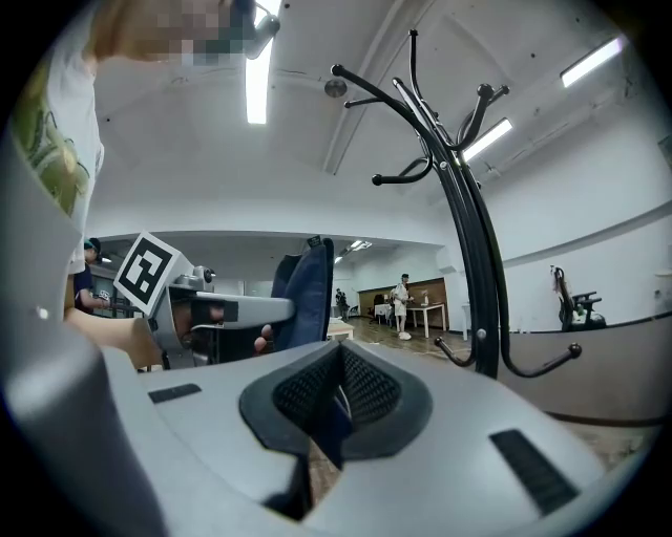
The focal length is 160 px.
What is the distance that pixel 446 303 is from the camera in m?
3.458

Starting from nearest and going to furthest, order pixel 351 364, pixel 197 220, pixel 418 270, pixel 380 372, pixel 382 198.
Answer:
1. pixel 380 372
2. pixel 351 364
3. pixel 197 220
4. pixel 382 198
5. pixel 418 270

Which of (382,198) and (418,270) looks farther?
(418,270)

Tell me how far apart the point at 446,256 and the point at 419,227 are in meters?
0.977

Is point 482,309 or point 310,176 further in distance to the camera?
point 310,176

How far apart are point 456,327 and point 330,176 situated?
14.418ft

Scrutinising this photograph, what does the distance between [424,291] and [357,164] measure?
11.976 feet

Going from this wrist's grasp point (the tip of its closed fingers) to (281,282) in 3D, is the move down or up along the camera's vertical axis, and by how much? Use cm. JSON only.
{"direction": "up", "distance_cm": 3.2}

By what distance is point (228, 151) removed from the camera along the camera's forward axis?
6.402 feet

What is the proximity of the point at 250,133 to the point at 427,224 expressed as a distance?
3.840 meters

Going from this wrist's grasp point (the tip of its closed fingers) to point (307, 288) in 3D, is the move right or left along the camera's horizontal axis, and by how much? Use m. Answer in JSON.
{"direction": "left", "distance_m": 0.024}

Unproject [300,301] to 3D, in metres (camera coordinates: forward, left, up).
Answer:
(0.158, 0.038, -0.037)

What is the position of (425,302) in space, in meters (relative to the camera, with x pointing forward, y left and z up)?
(3.998, -2.433, -1.026)

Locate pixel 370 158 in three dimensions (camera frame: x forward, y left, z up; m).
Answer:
(2.459, -0.570, 1.885)

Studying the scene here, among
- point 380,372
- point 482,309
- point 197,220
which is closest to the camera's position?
point 380,372

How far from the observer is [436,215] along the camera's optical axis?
343.3 cm

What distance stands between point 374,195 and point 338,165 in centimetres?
98.8

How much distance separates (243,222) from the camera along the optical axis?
2399mm

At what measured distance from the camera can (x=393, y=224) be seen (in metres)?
3.080

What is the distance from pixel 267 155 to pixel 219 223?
140.8 cm

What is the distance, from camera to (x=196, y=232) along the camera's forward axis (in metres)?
2.204

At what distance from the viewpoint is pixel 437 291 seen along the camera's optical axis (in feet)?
12.197

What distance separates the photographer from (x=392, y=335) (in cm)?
378.8

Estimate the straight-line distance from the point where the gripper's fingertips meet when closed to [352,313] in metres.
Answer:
5.504

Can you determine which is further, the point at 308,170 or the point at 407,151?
the point at 308,170

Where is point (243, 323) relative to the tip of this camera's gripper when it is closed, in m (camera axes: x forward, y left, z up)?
(0.019, 0.078, 0.001)

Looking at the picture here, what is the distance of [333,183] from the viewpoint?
2893 millimetres
